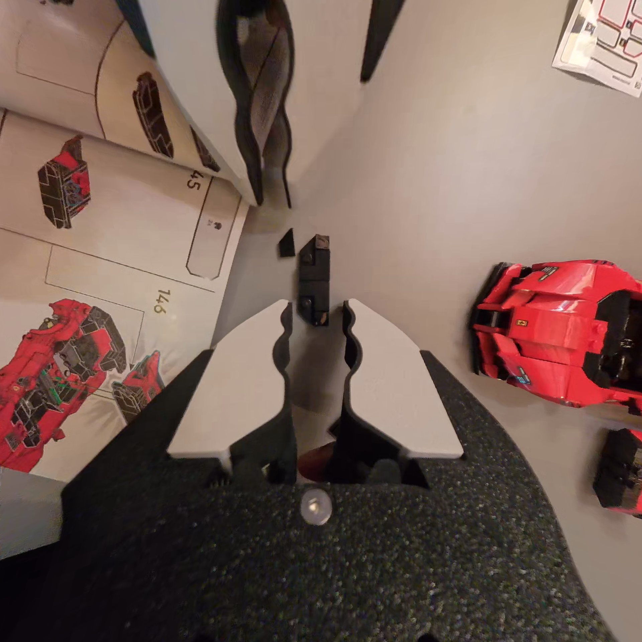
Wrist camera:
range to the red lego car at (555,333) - 127 millimetres
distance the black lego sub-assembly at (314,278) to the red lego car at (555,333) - 118 millimetres
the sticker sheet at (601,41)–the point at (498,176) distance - 87 millimetres
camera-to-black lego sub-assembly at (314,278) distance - 139 millimetres
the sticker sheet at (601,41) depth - 143 millimetres
